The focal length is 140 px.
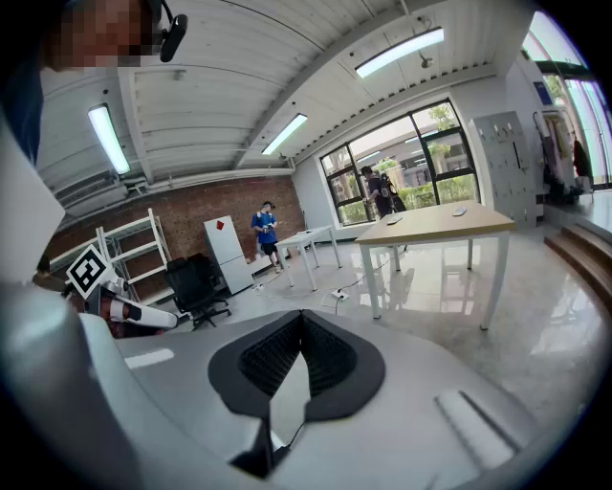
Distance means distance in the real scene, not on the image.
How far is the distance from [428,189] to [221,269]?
4.282 m

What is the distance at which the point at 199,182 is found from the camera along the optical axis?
2309mm

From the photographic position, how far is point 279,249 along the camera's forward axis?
204.1 cm

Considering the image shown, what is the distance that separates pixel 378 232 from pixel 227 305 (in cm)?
235.3

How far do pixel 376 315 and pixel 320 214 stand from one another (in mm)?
3266

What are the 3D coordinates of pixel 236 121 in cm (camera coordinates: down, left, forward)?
(-177.8, 103.0, 168.9)

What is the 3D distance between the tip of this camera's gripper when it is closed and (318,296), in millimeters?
1726

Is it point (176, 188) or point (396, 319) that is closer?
point (396, 319)

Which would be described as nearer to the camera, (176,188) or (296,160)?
(176,188)

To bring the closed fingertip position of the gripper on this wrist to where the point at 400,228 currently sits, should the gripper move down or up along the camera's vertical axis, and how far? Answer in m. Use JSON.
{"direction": "up", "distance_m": 0.128}

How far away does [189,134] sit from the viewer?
1.481 meters

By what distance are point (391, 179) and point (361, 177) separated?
694 millimetres

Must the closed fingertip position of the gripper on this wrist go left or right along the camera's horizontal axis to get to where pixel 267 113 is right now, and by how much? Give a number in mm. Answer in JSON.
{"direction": "left", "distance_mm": 558}

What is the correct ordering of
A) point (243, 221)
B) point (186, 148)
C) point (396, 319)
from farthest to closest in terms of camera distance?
point (243, 221) → point (186, 148) → point (396, 319)

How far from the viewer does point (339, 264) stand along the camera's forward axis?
7.456 feet

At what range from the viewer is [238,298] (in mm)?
2251

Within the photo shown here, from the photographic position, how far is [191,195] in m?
2.449

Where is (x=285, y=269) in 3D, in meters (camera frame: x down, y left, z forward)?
(0.459, 0.295, 2.125)

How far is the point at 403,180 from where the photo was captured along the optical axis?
8.643 ft

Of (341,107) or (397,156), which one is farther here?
(397,156)

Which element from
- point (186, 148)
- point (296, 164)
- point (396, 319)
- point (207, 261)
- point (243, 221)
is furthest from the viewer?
point (296, 164)

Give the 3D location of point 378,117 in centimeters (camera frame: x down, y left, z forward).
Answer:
(-245.4, -147.4, 219.9)

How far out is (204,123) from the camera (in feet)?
4.719

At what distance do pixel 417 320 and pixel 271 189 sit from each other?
3.960 metres

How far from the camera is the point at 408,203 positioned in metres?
2.714

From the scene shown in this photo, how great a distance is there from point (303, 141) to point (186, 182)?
2.679 m

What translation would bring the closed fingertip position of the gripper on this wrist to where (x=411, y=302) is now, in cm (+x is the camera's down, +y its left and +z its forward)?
(51.5, -95.3, 93.9)
